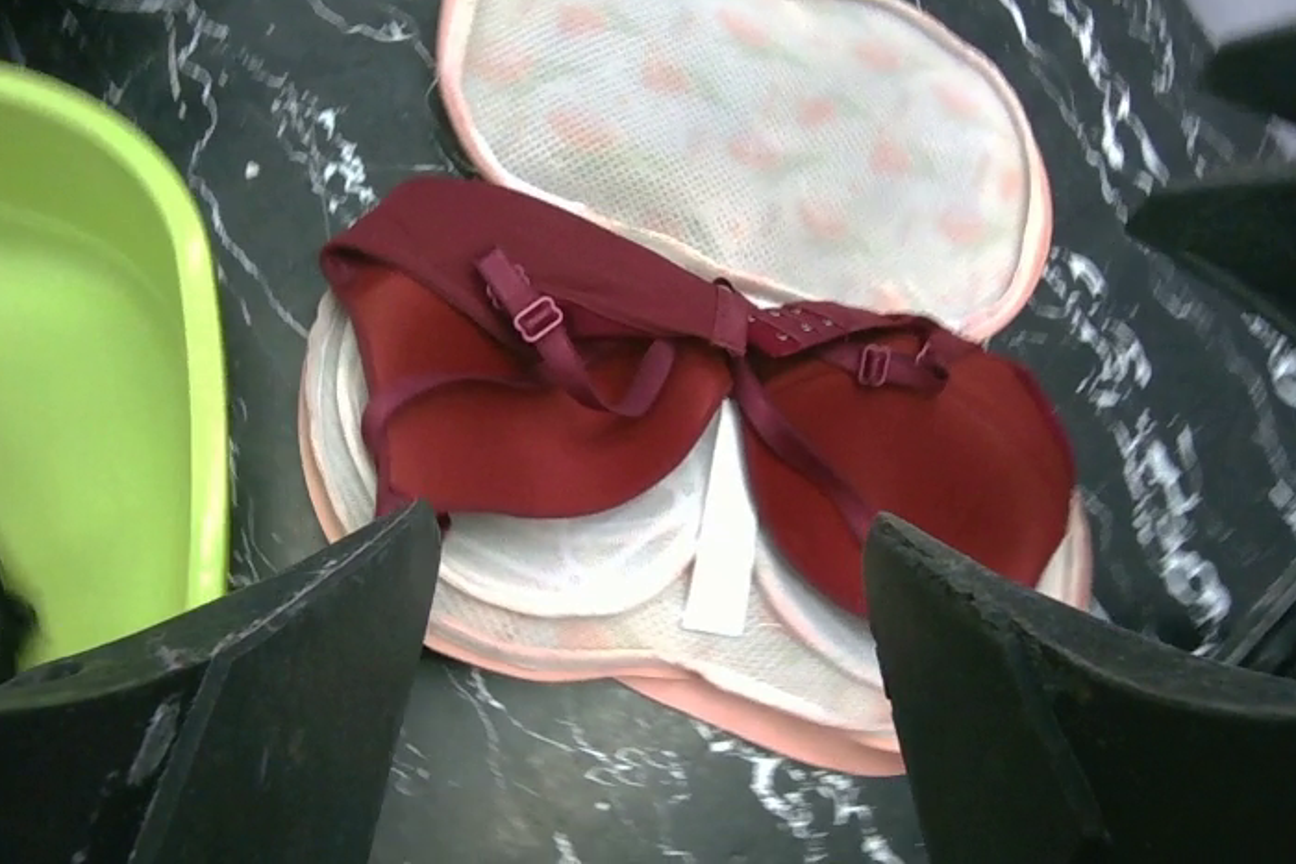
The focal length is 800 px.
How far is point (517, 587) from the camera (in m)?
0.273
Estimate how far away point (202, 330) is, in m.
0.213
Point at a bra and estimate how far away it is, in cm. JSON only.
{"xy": [558, 354], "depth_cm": 27.2}
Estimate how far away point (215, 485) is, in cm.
20.6
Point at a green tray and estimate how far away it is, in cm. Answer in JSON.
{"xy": [56, 400], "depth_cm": 26.3}
